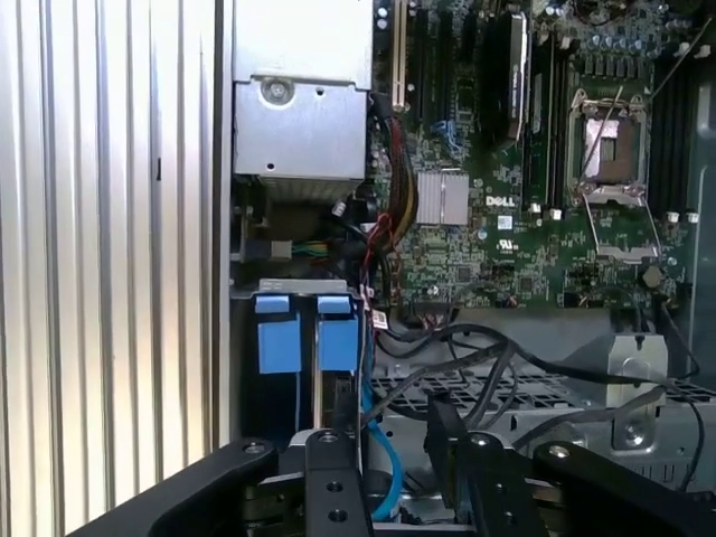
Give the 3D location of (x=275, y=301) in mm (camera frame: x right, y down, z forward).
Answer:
(-41, 13, 221)

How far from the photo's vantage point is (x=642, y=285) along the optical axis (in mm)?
411

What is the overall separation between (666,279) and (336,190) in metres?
0.34

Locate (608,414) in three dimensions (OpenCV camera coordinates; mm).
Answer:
(160, 89, 279)

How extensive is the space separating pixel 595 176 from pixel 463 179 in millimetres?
128

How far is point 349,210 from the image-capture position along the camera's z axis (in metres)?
0.35

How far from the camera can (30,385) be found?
1.145ft

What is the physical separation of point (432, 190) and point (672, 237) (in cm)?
24.2

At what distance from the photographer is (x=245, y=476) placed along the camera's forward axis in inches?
4.04

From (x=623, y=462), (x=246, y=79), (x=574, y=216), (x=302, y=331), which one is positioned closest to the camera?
(x=246, y=79)

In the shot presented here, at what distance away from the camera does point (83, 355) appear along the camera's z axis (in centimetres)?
35.5

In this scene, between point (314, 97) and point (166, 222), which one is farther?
point (166, 222)

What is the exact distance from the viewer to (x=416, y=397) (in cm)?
33.6

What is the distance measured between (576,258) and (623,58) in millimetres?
183

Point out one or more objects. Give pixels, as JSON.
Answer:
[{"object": "blue cable", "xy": [395, 471]}]

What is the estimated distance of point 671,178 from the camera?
404mm

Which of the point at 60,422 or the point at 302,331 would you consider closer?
the point at 302,331

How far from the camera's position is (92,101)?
1.137 feet
